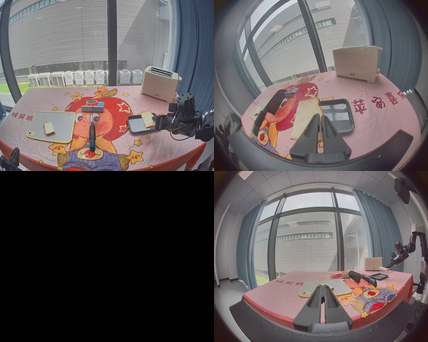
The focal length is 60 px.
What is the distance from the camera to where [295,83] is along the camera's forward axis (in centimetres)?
43.8

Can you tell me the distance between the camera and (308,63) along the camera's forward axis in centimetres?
82.4

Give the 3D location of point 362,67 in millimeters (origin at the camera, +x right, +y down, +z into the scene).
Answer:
(183, -80, 216)

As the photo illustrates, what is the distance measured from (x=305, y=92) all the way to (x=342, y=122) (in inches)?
8.81

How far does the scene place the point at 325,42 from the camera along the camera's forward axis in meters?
0.60

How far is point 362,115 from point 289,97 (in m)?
0.34

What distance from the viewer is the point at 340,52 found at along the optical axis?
250 millimetres

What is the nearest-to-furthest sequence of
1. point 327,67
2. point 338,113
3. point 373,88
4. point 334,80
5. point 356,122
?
point 356,122, point 338,113, point 373,88, point 334,80, point 327,67

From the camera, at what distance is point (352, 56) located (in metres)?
0.22

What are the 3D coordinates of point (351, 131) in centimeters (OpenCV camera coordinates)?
(7.0, 10.5, 10.4)

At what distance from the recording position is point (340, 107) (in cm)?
17.6

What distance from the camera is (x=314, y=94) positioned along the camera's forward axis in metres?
0.27

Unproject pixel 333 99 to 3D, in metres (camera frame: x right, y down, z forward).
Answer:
(0.043, 0.048, 0.195)

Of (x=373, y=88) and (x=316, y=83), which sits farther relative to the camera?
(x=316, y=83)

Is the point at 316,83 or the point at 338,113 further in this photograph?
the point at 316,83

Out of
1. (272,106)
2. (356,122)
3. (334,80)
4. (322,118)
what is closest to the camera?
(322,118)

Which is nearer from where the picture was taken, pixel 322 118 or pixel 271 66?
pixel 322 118

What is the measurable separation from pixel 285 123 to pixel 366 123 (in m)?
0.26

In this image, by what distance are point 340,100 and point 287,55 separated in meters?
1.01

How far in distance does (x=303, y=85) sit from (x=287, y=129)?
0.861ft

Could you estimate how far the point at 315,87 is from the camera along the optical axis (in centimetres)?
31.8

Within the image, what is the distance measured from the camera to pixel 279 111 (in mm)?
231

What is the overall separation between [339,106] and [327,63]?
2.194ft
